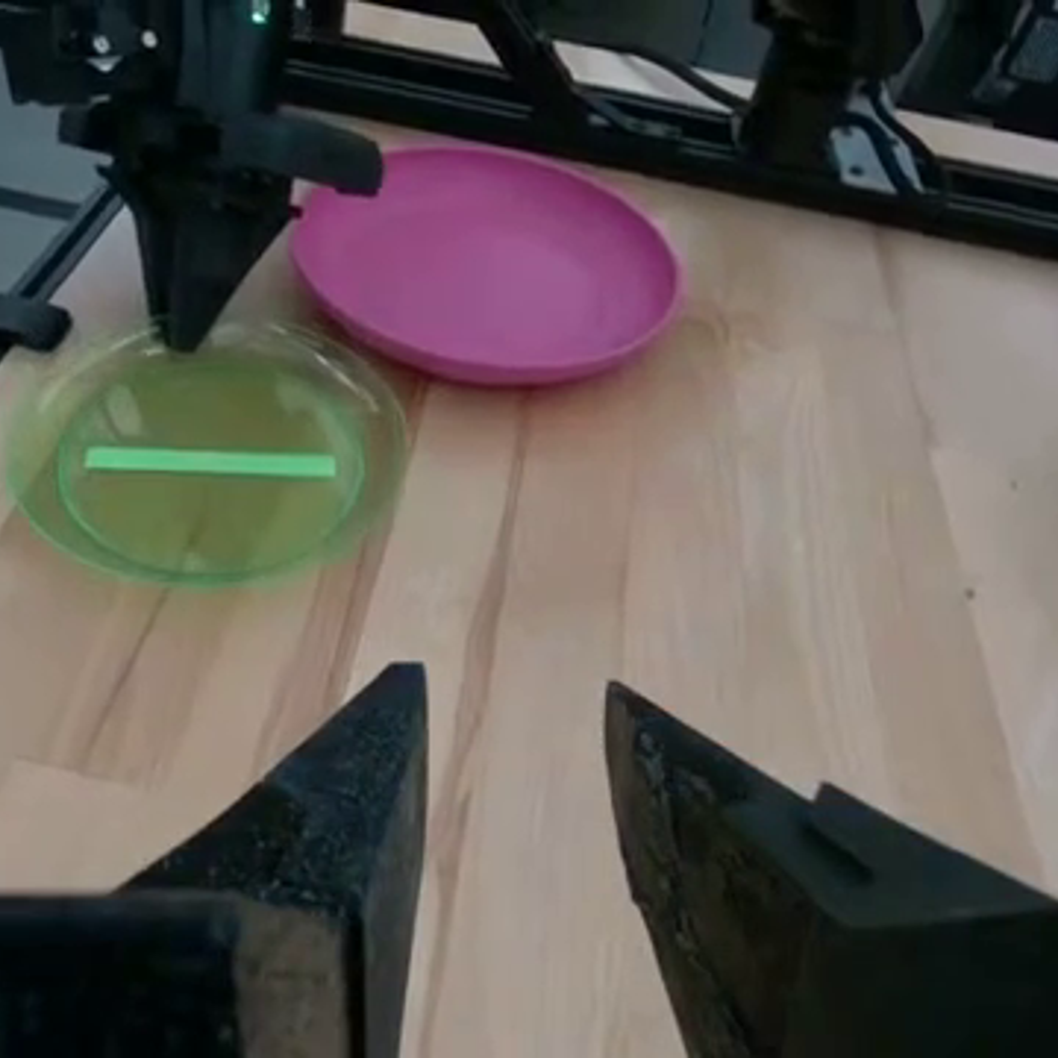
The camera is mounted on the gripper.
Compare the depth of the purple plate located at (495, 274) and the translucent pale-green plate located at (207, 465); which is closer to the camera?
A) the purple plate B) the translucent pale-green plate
B
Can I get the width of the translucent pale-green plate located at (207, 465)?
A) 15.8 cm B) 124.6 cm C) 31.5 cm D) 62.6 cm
A
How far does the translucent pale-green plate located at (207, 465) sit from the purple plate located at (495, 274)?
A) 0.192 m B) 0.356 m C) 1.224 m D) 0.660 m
A
